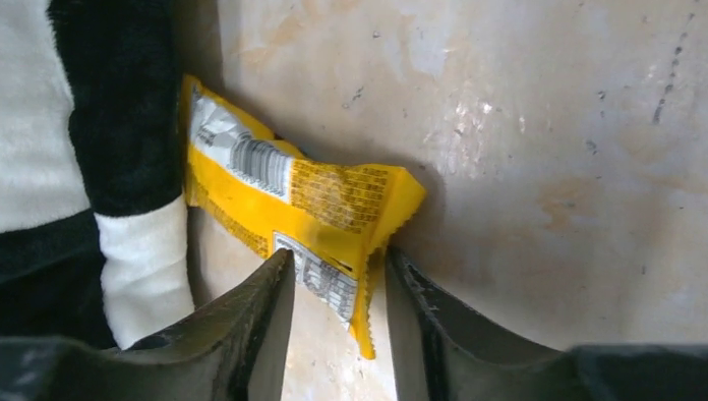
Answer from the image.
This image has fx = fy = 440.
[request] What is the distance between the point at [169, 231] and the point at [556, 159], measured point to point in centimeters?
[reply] 18.1 cm
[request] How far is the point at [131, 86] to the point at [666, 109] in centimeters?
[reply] 16.5 cm
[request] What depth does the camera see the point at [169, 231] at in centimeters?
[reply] 21.8 cm
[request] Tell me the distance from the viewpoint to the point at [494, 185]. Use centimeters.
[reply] 12.1 cm
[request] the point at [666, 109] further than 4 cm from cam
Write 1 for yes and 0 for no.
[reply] 1
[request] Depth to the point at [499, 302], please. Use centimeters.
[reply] 12.8 cm
